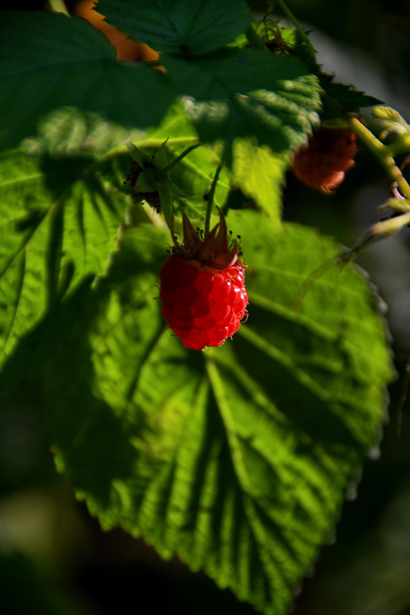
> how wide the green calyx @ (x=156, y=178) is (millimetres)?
17 millimetres
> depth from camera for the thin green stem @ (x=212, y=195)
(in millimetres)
158 millimetres
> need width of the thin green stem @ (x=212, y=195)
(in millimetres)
1 millimetre
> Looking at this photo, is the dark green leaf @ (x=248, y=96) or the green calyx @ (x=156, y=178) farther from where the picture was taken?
the green calyx
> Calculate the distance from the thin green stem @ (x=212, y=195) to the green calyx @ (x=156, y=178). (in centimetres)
1.5 centimetres
